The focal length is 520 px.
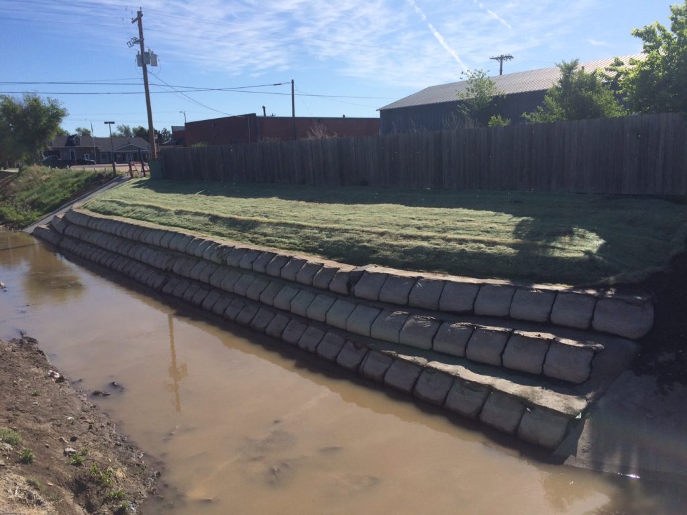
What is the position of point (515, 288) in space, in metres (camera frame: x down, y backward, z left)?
(0.36, -6.04, -2.01)

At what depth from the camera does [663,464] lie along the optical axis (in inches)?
167

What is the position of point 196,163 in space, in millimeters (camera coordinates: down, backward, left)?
(-4484, -24812, 7056)

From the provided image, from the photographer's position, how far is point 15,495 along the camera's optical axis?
340 centimetres

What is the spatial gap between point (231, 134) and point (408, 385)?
35193 mm

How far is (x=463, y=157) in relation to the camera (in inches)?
529

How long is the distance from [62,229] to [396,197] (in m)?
14.1

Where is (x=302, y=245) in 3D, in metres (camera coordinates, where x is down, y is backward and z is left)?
(-0.22, -9.50, 0.76)

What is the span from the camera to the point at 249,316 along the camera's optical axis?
8836 mm

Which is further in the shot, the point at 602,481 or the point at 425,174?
the point at 425,174

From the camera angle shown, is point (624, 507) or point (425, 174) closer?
point (624, 507)

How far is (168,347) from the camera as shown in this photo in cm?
827

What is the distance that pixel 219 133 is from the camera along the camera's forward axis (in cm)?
3975

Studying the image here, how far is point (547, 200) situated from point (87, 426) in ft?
29.1

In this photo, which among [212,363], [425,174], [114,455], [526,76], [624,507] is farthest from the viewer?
[526,76]

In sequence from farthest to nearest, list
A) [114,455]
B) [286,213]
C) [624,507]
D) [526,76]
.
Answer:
[526,76] → [286,213] → [114,455] → [624,507]

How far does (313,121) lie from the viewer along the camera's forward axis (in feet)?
128

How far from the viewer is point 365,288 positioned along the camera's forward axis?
7273mm

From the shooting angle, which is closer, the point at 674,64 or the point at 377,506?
the point at 377,506

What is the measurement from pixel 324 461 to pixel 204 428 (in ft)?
4.92

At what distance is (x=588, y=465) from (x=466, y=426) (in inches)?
47.9

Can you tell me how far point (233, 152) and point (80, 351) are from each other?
50.0 feet

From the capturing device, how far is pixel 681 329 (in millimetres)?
5273
